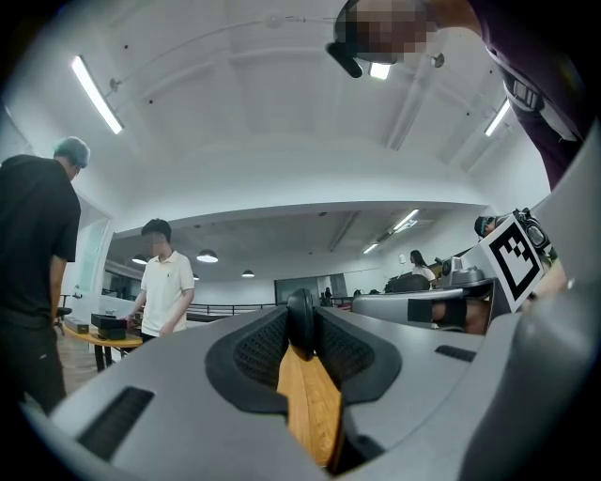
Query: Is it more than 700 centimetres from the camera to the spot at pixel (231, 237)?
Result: No
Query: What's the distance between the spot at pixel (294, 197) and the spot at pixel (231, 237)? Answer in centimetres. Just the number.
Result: 418
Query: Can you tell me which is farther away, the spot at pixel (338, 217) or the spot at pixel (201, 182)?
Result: spot at pixel (338, 217)
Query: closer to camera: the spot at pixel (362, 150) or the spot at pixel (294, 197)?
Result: spot at pixel (294, 197)
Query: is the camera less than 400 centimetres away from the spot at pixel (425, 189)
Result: Yes
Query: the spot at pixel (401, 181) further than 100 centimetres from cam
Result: Yes
